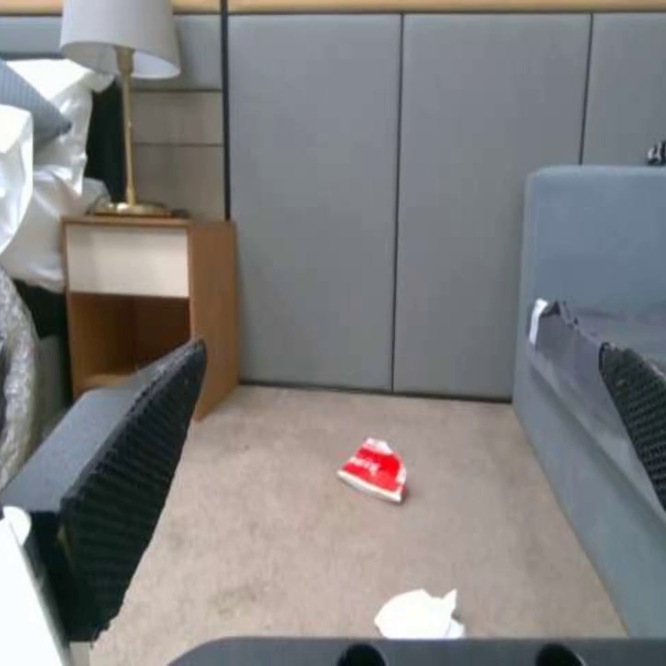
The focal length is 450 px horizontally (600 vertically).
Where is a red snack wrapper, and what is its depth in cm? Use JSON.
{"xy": [376, 473], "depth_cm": 100.5}
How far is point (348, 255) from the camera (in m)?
1.503
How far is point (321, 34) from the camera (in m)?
1.387
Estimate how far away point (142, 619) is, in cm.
65.9
